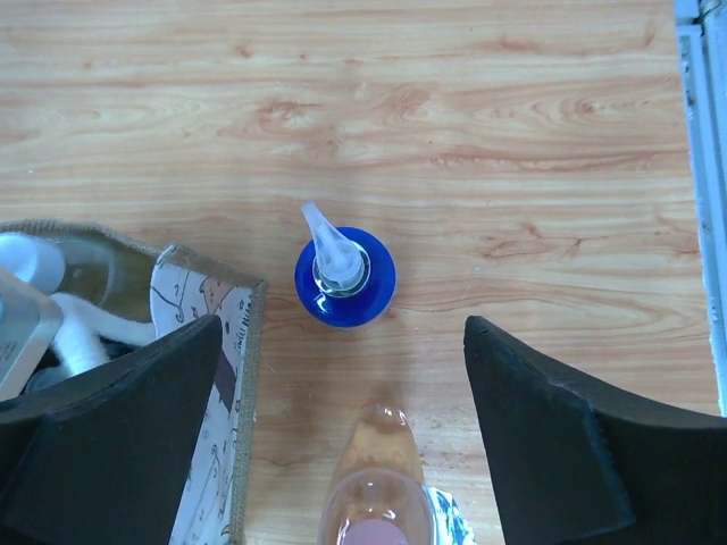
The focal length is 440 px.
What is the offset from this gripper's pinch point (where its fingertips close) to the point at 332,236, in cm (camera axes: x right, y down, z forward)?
(-0.6, -3.4, 4.6)

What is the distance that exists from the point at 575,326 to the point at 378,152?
22.2cm

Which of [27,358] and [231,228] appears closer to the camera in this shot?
[27,358]

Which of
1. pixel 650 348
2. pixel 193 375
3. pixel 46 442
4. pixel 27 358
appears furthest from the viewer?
pixel 650 348

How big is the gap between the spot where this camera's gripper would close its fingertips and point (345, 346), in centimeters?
22.2

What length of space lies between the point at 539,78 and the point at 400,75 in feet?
0.41

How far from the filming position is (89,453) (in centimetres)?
7.8

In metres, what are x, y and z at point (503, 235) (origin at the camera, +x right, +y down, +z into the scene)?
(0.122, -0.029, 0.375)

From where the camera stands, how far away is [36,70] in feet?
1.37

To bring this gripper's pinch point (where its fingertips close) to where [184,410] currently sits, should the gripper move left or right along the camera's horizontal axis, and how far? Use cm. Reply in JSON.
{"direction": "left", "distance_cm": 4.1}

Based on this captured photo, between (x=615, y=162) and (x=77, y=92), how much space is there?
49.5 centimetres

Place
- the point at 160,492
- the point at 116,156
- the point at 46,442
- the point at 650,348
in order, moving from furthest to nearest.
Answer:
the point at 116,156 > the point at 650,348 > the point at 160,492 > the point at 46,442

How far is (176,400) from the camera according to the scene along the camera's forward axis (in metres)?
0.11

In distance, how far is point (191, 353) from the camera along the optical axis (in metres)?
0.12

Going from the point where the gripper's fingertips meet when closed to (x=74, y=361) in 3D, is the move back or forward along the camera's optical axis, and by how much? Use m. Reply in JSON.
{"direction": "forward", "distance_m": 0.053}

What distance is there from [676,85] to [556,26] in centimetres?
11.9

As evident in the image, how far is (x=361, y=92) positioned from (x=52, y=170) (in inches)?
11.50

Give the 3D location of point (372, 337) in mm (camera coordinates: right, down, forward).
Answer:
(10, 57, 367)

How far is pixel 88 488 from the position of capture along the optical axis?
77 mm

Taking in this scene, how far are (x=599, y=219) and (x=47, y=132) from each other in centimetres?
50.4

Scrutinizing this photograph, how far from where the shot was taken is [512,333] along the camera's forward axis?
1.190ft

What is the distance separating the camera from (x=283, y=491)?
0.35 m

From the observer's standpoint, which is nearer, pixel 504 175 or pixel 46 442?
pixel 46 442

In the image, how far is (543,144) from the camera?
38.6 centimetres

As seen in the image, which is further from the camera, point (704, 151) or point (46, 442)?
point (704, 151)

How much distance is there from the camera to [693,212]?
0.37 m

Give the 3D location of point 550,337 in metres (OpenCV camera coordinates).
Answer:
(0.156, 0.056, 0.361)
